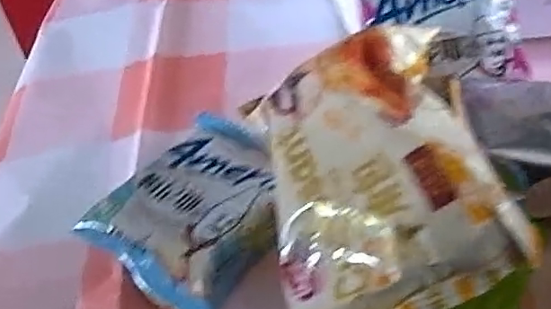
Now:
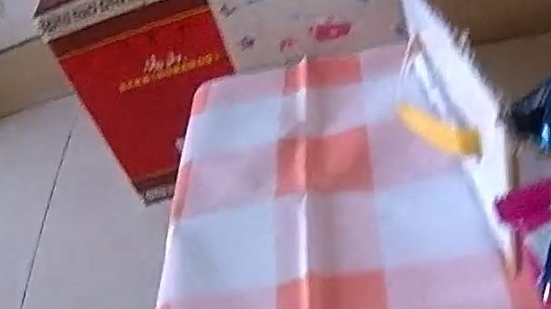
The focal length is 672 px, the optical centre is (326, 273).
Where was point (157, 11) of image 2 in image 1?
out of view
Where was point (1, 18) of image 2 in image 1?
out of view
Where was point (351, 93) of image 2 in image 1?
out of view
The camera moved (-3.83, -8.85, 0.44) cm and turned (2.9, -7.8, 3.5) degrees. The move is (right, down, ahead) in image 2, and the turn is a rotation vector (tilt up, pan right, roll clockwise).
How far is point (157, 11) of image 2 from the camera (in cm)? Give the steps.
In image 1: out of view, so can't triangulate
Depth by eye ~ 60.2 cm
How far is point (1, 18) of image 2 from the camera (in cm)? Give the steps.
In image 1: out of view, so can't triangulate
Depth by eye ~ 90.0 cm
